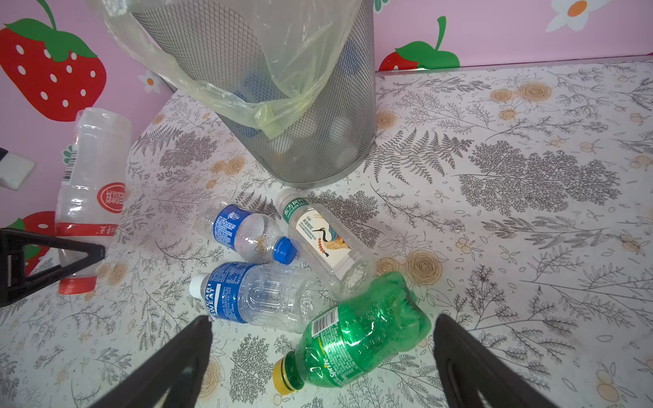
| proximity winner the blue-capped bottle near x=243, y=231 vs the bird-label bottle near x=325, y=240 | bird-label bottle |
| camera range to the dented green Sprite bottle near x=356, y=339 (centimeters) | 20 |
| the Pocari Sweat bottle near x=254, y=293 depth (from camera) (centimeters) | 25 |
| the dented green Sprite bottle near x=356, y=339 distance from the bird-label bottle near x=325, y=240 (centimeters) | 9 |
